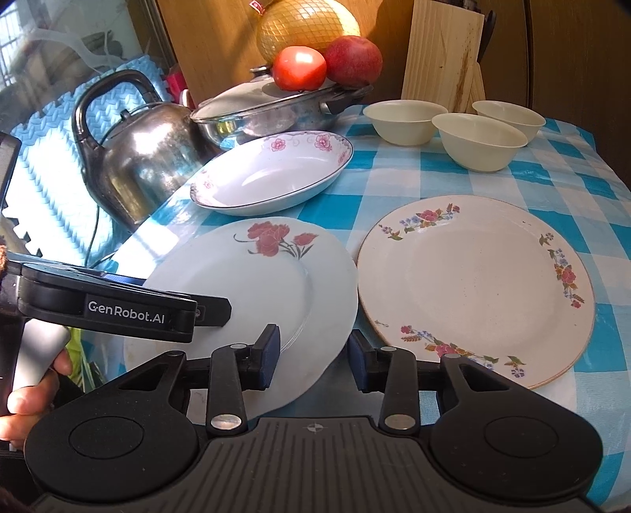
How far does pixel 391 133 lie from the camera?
1.092 feet

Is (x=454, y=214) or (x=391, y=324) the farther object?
(x=454, y=214)

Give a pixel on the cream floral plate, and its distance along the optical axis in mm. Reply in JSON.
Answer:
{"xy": [473, 292], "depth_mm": 170}

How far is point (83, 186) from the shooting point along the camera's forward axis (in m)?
0.48

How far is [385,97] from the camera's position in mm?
482

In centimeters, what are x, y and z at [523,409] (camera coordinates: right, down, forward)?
(5.0, 3.4, 5.1)

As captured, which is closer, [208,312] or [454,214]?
[208,312]

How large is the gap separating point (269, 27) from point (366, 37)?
0.19 meters

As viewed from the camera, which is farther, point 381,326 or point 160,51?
point 160,51

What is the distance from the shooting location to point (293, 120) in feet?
1.17

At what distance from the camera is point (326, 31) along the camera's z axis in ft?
1.04

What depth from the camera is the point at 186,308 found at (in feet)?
0.42

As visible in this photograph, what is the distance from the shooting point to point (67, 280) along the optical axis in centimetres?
8.0

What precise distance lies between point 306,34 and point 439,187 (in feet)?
0.93

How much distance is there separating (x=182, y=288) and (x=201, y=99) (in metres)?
0.62

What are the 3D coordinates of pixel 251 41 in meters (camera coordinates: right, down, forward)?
(-0.131, -0.467, 0.468)

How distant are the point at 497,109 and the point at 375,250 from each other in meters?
0.36

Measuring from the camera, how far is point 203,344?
166 millimetres
